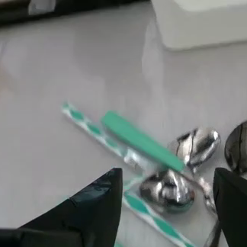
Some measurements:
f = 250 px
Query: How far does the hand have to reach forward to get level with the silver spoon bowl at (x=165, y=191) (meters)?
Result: 0.092
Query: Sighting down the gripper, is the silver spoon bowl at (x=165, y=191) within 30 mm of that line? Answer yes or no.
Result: no
